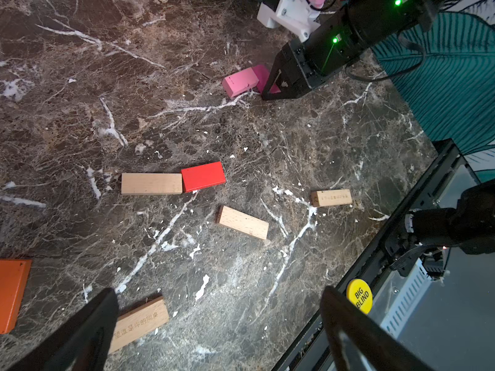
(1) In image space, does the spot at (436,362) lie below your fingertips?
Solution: Yes.
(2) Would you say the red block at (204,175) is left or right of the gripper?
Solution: Looks like left.
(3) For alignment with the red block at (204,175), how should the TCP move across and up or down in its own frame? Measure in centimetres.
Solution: The in-plane displacement from the gripper axis to the red block at (204,175) amounts to 1.7 centimetres to the left and 3.9 centimetres down.
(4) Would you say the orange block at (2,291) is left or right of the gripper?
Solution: Looks like left.
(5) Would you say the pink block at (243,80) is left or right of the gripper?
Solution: Looks like right.
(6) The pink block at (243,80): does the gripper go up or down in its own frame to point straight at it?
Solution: For pointing at the pink block at (243,80), the required vertical shift in the tool frame is up.
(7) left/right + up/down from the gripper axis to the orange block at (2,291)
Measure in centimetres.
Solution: The gripper should go 20.6 centimetres to the left and 9.2 centimetres down.
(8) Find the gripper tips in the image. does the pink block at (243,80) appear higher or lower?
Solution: In the image, the pink block at (243,80) appears higher than the gripper tips.
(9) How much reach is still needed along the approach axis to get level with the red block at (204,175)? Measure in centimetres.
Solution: The red block at (204,175) is 20.2 centimetres ahead.
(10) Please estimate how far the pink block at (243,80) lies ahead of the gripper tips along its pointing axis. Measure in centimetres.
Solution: 32.4 centimetres more.
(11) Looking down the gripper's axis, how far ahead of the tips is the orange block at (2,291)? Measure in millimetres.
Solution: It's 71 millimetres.
